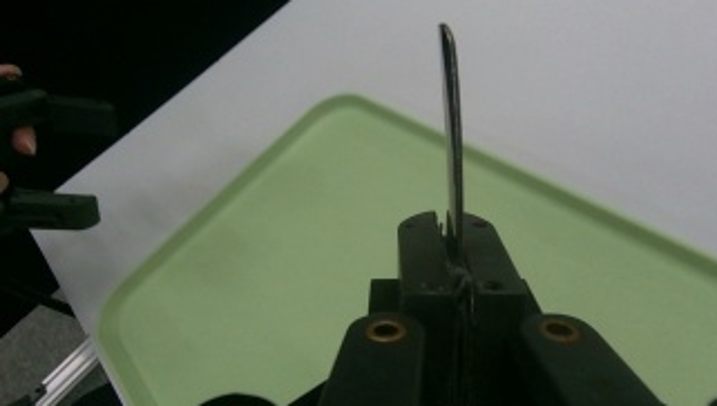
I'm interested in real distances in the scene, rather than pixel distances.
How far would I have to move to get from the point at (311, 255) to the point at (555, 81) in a straight line? Answer: 21.5 cm
Checking: how far is the point at (336, 304) from my camera right now? Answer: 30.6 cm
distance from the point at (575, 192) to the point at (316, 326)? Answer: 17.6 cm
How do the point at (467, 186) and the point at (575, 192) compare, which is closer to the camera? Answer: the point at (575, 192)
